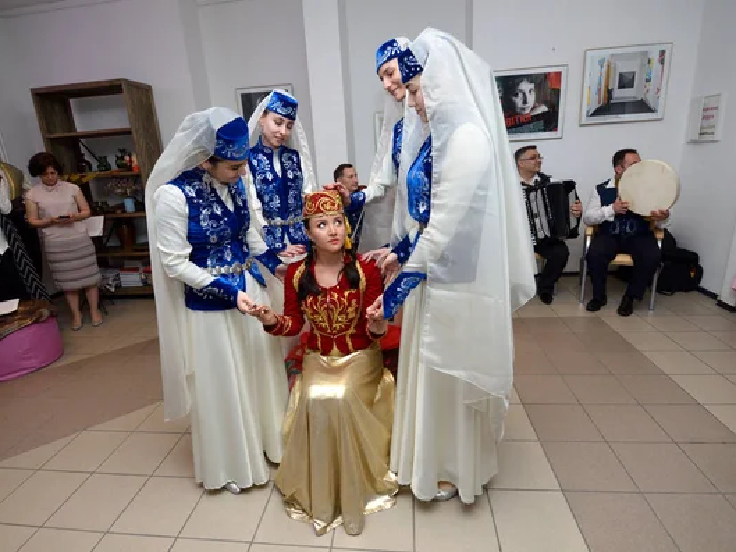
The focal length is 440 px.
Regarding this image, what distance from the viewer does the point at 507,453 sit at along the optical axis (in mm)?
2083

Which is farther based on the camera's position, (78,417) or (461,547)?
(78,417)

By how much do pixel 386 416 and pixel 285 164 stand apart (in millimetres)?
1433

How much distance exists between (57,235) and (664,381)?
4.73 meters

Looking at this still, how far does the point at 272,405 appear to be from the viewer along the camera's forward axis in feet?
6.26

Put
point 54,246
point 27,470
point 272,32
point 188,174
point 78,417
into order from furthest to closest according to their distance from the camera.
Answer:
point 272,32 > point 54,246 > point 78,417 > point 27,470 > point 188,174

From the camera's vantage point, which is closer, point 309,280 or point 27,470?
point 309,280

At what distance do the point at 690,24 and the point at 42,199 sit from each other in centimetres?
593

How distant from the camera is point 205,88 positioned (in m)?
4.60

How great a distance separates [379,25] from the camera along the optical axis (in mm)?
4315

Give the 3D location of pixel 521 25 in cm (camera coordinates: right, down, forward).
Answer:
(141, -232, 407)

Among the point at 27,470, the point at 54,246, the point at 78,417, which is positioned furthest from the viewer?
the point at 54,246

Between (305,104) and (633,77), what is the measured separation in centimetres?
317

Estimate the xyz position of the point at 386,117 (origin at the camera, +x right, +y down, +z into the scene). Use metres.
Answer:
(0.09, -0.81, 2.22)

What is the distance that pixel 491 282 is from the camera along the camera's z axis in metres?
1.40

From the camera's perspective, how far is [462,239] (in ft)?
4.45

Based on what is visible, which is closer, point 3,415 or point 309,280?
point 309,280

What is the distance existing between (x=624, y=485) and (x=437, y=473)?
823 millimetres

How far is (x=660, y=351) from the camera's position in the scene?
119 inches

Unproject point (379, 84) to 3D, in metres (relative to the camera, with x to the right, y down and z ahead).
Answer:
(0.11, -1.95, 4.43)

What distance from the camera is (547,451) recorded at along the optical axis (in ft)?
6.87

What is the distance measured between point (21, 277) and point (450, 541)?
3.82 m

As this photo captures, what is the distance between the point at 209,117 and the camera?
147 cm
